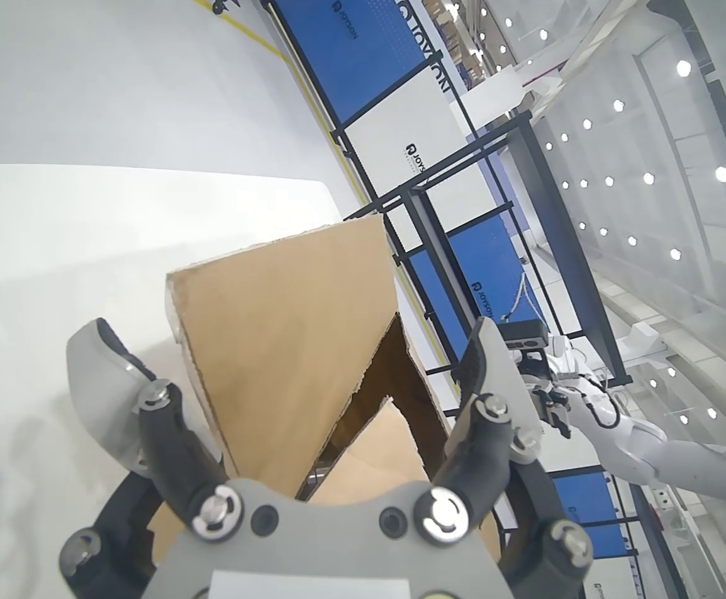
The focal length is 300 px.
Seen from the camera, pixel (221,209) lies at a depth of 0.40 metres.
The camera depth at pixel (652,194) is 4.32 metres.
The range from the camera to pixel (143,559) is 0.06 metres.
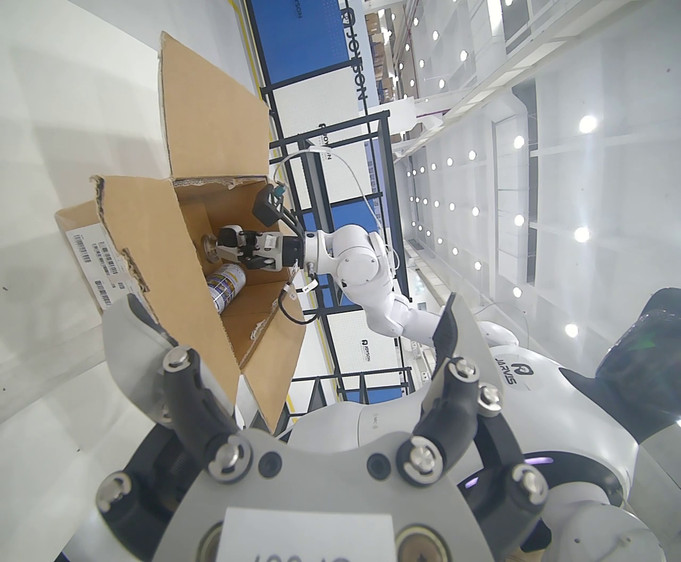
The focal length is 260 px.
Seen from the camera, pixel (541,446) lies at a depth of 0.34 metres.
The camera depth at pixel (478,49) is 3.84 metres.
The range from the camera to pixel (581,253) is 3.84 metres.
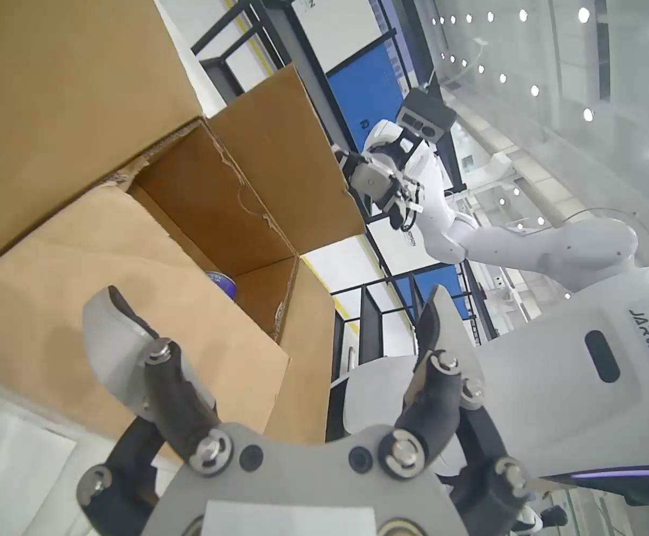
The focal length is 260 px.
Seen from the camera, pixel (79,253) lies at a depth of 0.13 metres.
The camera depth at pixel (138,177) is 0.34 metres.
The range from the camera to pixel (372,120) is 2.80 metres.
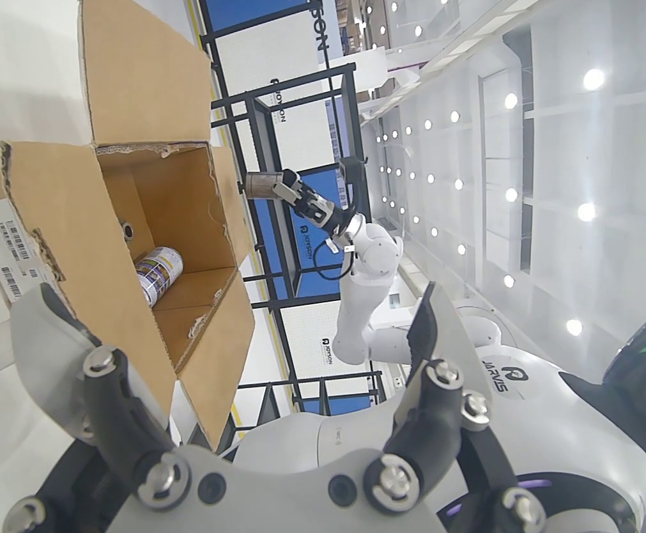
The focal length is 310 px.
Seen from the camera, pixel (583,107) lies at a depth of 4.00 metres.
The camera depth at pixel (263,179) is 0.60 metres.
The range from the camera to pixel (503,123) is 4.71 metres.
